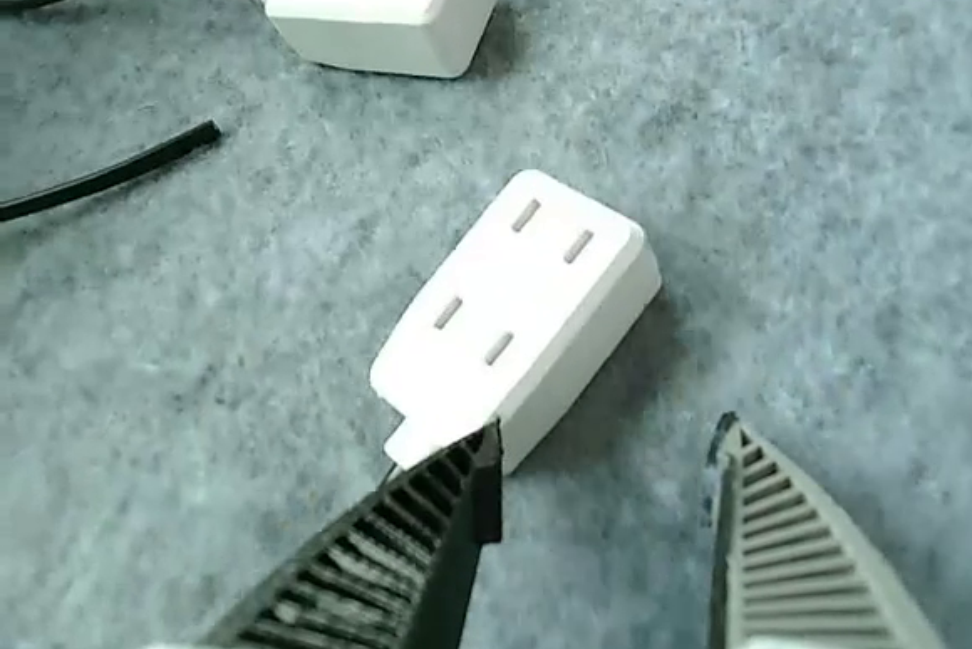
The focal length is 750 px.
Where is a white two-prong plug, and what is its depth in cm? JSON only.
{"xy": [542, 289], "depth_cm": 12.6}
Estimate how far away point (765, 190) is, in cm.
14.4
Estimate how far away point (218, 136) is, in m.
0.19
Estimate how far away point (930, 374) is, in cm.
12.4
